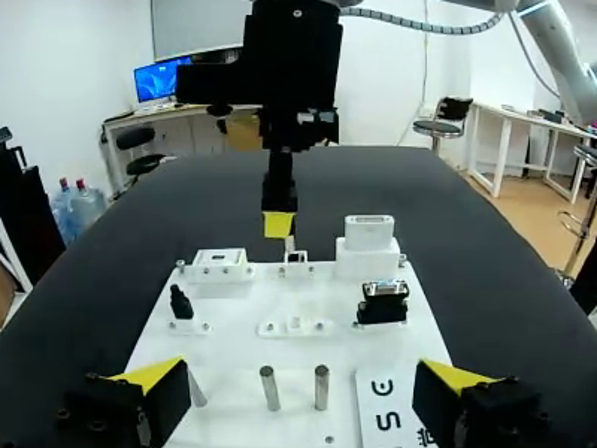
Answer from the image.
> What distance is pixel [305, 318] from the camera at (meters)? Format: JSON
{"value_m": 0.255}
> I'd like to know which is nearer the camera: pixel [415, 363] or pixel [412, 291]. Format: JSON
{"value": "pixel [415, 363]"}
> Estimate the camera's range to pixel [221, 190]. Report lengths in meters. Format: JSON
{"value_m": 0.544}
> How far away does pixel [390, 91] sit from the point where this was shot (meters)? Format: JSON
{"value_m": 2.693}
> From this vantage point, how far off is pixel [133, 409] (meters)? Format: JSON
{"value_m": 0.061}
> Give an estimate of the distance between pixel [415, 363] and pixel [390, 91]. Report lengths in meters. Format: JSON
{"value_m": 2.936}
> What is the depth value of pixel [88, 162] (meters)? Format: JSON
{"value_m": 2.133}
